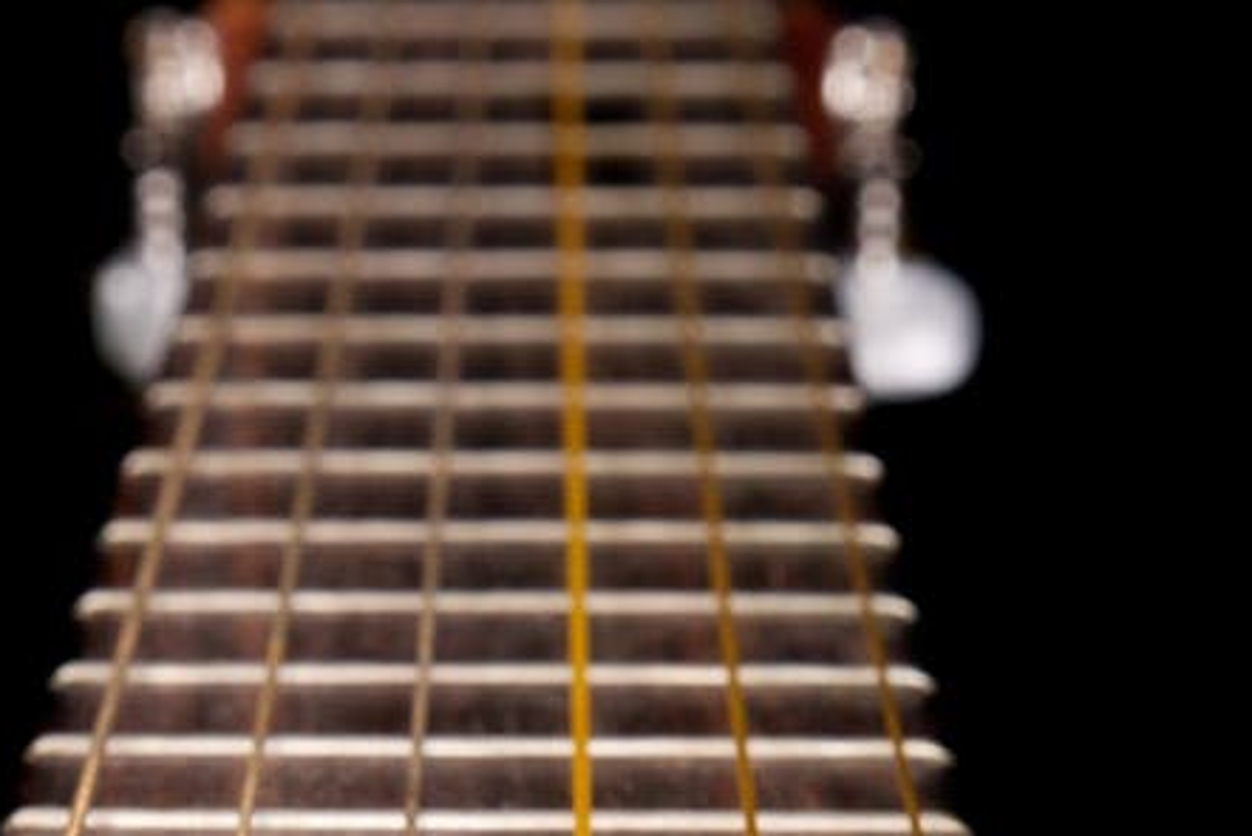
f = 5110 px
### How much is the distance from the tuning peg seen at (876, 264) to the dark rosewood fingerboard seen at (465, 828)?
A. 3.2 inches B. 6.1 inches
B

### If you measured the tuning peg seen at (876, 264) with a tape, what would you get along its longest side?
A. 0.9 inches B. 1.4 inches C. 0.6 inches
B

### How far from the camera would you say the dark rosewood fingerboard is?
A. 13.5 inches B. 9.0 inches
A

